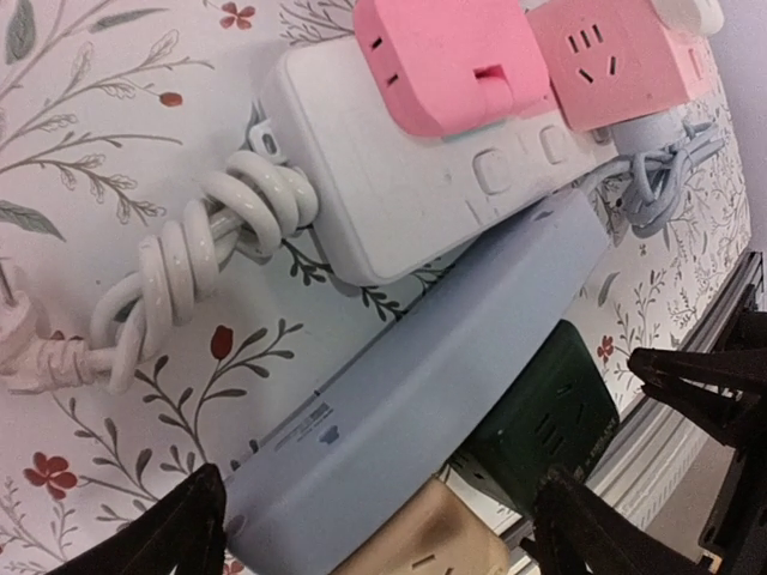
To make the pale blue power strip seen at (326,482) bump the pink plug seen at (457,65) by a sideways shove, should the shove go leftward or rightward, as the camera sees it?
Rightward.
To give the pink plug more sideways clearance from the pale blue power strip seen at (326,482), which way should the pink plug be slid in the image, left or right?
Right.
